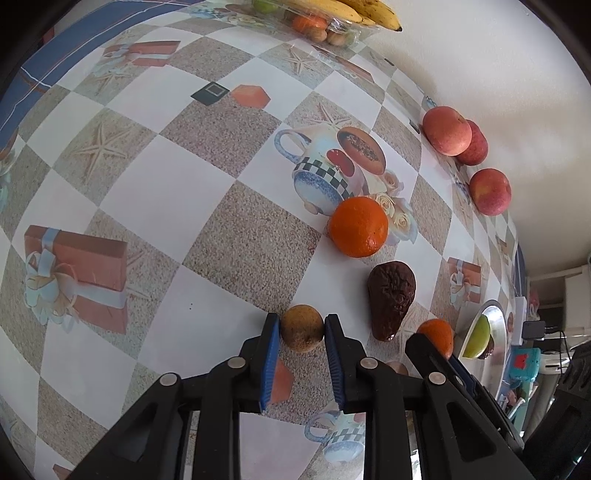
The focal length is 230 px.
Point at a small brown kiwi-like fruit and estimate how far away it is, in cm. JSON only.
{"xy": [300, 325], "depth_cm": 11.6}
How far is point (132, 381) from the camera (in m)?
0.09
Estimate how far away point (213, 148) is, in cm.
12.4
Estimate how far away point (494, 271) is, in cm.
26.0
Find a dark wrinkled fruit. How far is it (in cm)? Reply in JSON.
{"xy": [390, 282], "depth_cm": 13.5}
